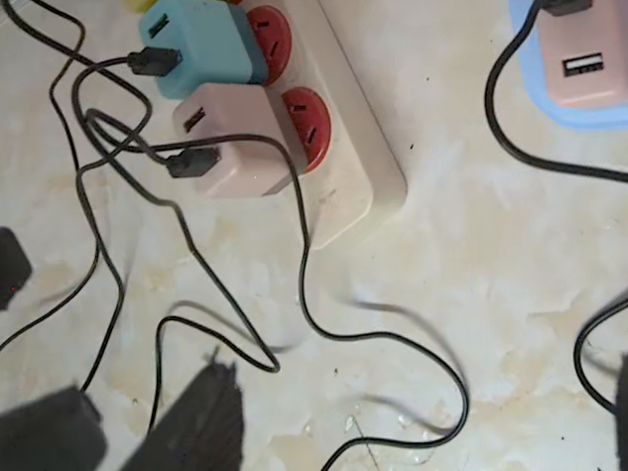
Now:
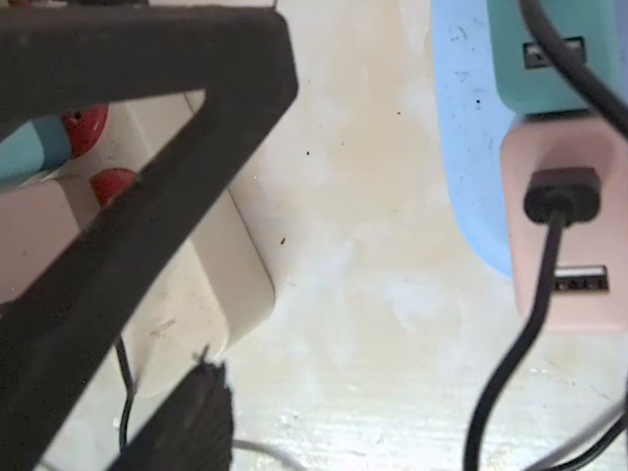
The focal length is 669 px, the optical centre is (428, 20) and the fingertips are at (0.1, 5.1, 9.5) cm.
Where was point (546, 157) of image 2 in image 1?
out of view
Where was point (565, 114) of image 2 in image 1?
out of view
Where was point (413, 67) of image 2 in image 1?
[499, 7]
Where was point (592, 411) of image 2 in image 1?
out of view
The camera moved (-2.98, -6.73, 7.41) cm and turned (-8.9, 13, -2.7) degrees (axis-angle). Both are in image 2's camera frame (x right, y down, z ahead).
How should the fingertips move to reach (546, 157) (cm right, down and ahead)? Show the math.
Same point in image 1: out of view, so can't triangulate
Estimated depth ~ 13.8 cm
Right of the camera ~ 2.5 cm
Down from the camera ~ 2.6 cm
Offset = (right, down, depth) - fingertips = (2.5, 2.6, 13.8) - (0.1, 5.1, 9.5) = (2.4, -2.5, 4.3) cm
Would closing now pinch that exact spot? no
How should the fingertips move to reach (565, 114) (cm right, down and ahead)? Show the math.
Same point in image 1: out of view, so can't triangulate
Estimated depth ~ 14.0 cm
Right of the camera ~ 2.9 cm
Down from the camera ~ 1.8 cm
Offset = (right, down, depth) - fingertips = (2.9, 1.8, 14.0) - (0.1, 5.1, 9.5) = (2.8, -3.3, 4.5) cm
Would closing now pinch that exact spot? no
